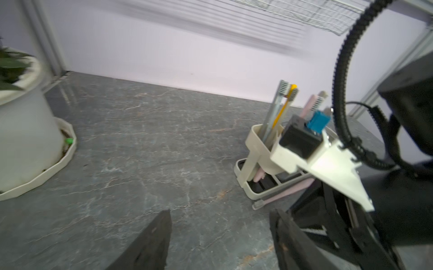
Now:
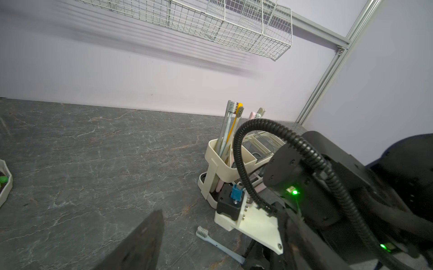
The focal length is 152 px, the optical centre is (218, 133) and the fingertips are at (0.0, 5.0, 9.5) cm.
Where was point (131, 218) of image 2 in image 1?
[169, 193]
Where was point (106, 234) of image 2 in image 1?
[147, 203]
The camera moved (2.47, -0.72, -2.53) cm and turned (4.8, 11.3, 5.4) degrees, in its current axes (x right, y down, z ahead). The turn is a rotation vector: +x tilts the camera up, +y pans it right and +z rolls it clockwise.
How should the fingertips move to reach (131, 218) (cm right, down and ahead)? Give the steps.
Same point in image 1: (169, 193)
Lens distortion: small
With the camera's turn undone = (169, 193) rotated by (-4.8, -11.3, -5.4) degrees = (138, 221)
Disparity in x = 138 - 131 = 7 px, too small to triangulate
Estimated depth ~ 26.4 cm
Right of the camera ~ -15.1 cm
Down from the camera ~ 13.9 cm
From the fingertips = (right, down, depth) - fingertips = (-15.1, 13.9, 26.4) - (0.0, 5.0, 9.5) = (-15.1, 8.9, 16.9) cm
Between the fingers? no
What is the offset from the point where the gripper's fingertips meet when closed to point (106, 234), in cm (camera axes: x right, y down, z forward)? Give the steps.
Same point in image 1: (147, 203)
Lens distortion: small
With the camera's turn undone = (147, 203) rotated by (-4.8, -11.3, -5.4) degrees = (111, 238)
Disparity in x = 111 - 106 = 5 px, too small to triangulate
Estimated depth ~ 23.8 cm
Right of the camera ~ -17.6 cm
Down from the camera ~ 14.9 cm
From the fingertips = (right, down, depth) - fingertips = (-17.6, 14.9, 23.8) - (0.0, 5.0, 9.5) = (-17.6, 9.9, 14.3) cm
Between the fingers? no
